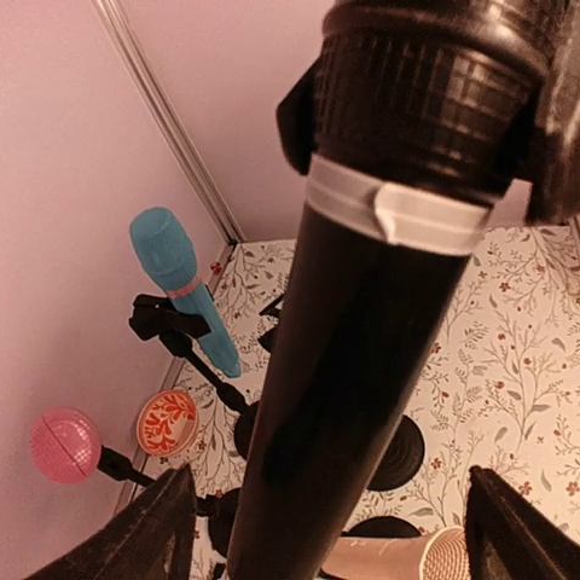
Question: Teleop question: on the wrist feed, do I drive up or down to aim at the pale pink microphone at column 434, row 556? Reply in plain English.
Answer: Shift down, then it points at the pale pink microphone at column 434, row 556.

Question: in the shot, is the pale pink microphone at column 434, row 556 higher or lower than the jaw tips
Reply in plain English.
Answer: In the shot, the pale pink microphone at column 434, row 556 appears lower than the jaw tips.

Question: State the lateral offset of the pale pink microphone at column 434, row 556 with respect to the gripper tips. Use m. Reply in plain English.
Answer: Close to 0.055m to the right.

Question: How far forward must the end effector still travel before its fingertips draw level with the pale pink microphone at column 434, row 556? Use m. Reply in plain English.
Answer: That'd be 0.037m.

